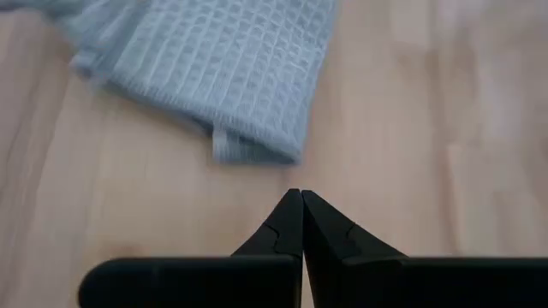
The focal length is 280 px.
the waffle-textured cloth at [216, 60] left or right of hand: left
axial distance tip to the waffle-textured cloth at [216, 60] (inches): 2.4
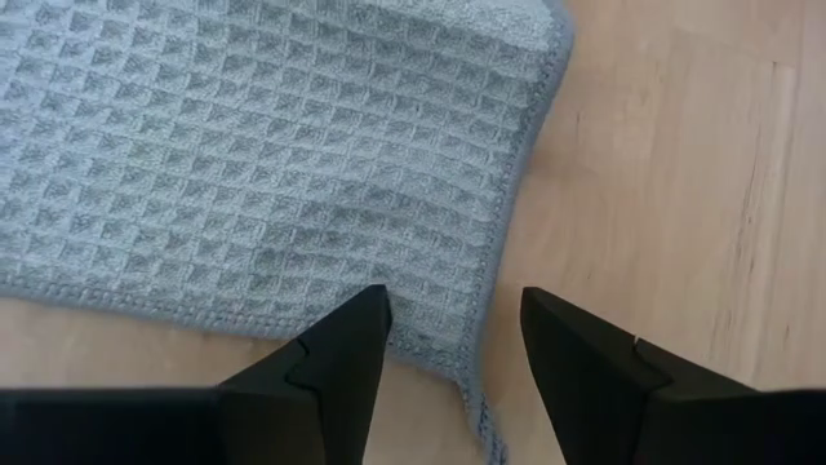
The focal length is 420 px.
the waffle-textured cloth at [265, 150] left or right of hand: left
axial distance tip to the waffle-textured cloth at [265, 150] (inches): 0.5
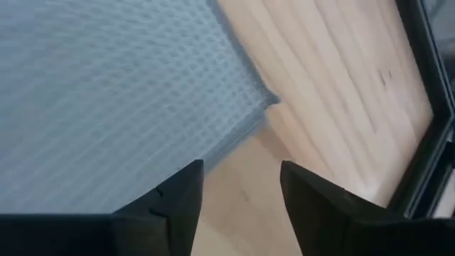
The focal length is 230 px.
the waffle-textured cloth at [135, 95] left or right of hand: left
axial distance tip to the waffle-textured cloth at [135, 95] (inches): 1.6
